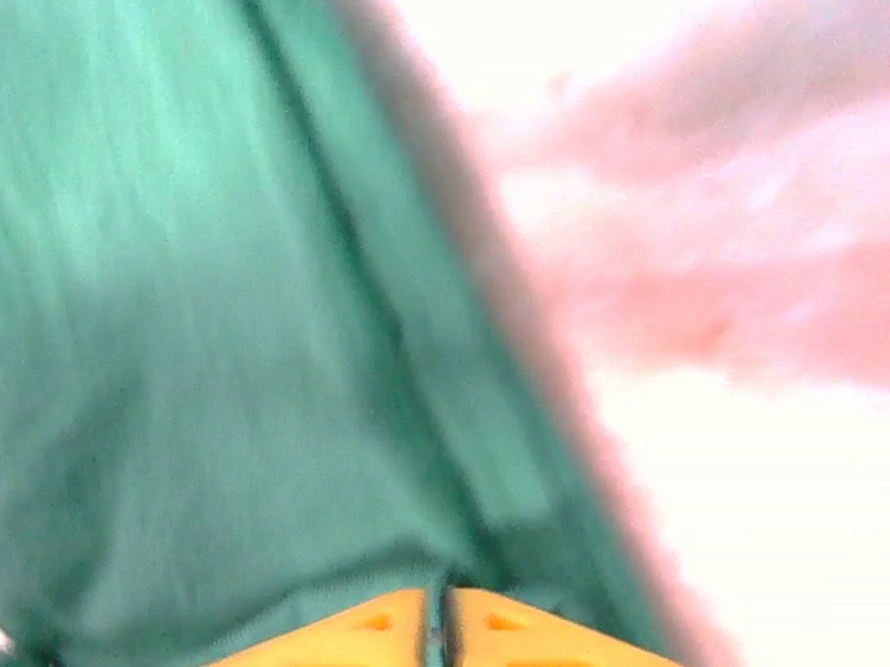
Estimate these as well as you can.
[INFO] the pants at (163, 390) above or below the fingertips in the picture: above
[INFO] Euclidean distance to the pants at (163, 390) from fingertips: 0.157 m
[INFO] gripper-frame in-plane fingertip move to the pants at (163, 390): left 0.093 m; down 0.025 m
